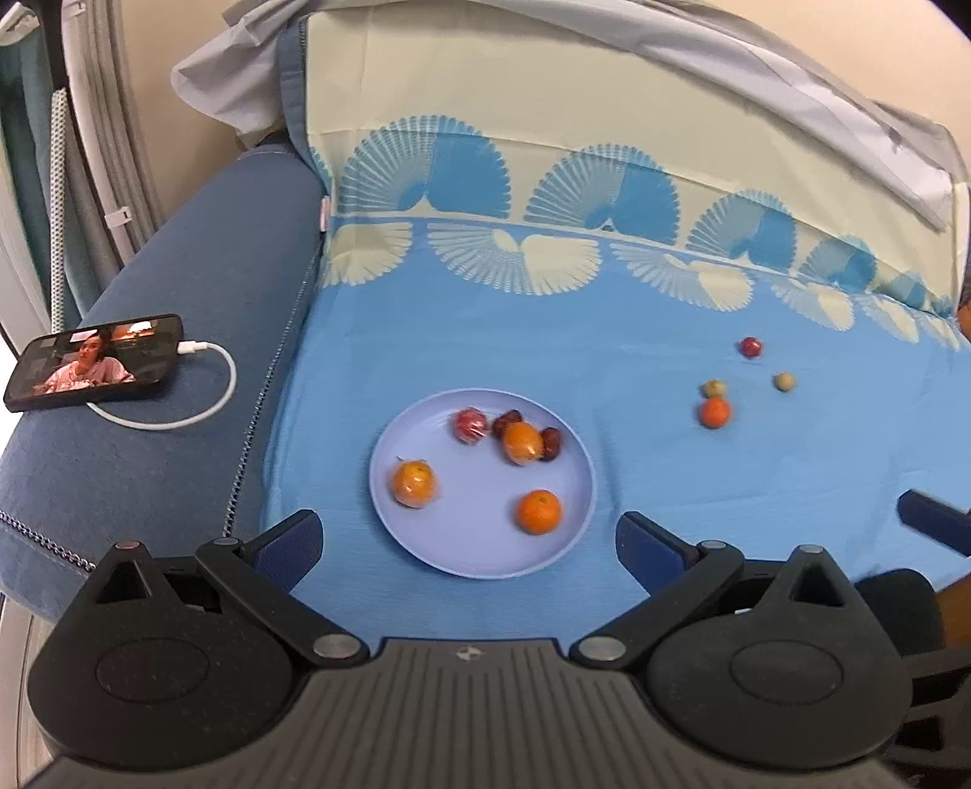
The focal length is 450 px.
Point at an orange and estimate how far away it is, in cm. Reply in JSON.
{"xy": [537, 513], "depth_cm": 37.1}
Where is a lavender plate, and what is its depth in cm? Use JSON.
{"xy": [466, 532], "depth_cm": 37.9}
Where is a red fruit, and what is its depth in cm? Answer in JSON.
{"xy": [750, 346], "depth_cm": 55.8}
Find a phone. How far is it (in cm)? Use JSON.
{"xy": [122, 360], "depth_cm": 25.3}
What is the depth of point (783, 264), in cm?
74.2
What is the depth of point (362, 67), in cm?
51.7
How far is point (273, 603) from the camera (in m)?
0.070
